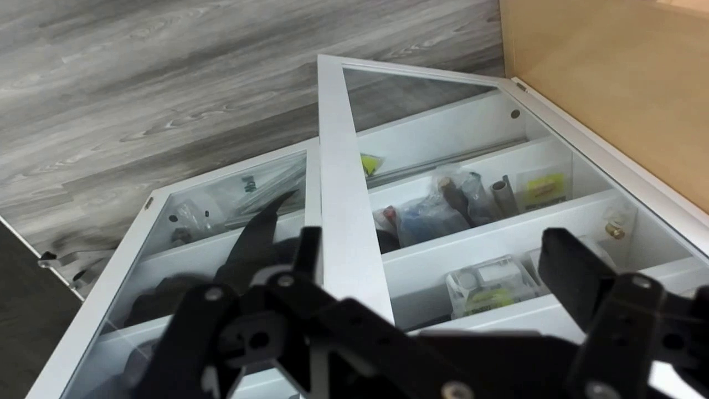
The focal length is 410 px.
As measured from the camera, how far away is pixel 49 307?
1778 millimetres

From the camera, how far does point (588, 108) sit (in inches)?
36.15

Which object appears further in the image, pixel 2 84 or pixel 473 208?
pixel 2 84

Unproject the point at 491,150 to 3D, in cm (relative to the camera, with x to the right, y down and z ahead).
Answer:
(43.8, -16.4, 133.0)

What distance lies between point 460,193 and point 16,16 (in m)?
1.319

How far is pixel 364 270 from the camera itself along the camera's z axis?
42.9cm

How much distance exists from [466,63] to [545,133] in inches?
15.45

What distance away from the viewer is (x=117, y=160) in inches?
55.30

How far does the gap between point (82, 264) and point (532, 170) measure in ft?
5.571

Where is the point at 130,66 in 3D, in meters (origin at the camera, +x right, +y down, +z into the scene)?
(-0.687, -0.409, 1.237)

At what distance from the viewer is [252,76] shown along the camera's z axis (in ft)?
4.229

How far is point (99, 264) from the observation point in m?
1.644

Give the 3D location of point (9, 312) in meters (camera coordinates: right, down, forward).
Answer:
(-1.514, 0.489, 1.775)

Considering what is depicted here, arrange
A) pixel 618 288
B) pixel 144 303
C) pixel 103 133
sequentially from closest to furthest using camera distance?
pixel 618 288, pixel 144 303, pixel 103 133

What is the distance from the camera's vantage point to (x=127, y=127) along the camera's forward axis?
1342mm

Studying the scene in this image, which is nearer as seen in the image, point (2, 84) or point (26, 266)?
point (2, 84)

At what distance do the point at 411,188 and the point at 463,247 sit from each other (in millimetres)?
255

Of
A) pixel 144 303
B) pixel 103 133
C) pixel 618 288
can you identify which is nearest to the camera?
pixel 618 288

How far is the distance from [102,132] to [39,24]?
13.42 inches

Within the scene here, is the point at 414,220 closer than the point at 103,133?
Yes

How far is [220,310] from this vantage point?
10.0 cm

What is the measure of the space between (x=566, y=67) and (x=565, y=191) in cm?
32.1

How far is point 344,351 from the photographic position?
8.4cm
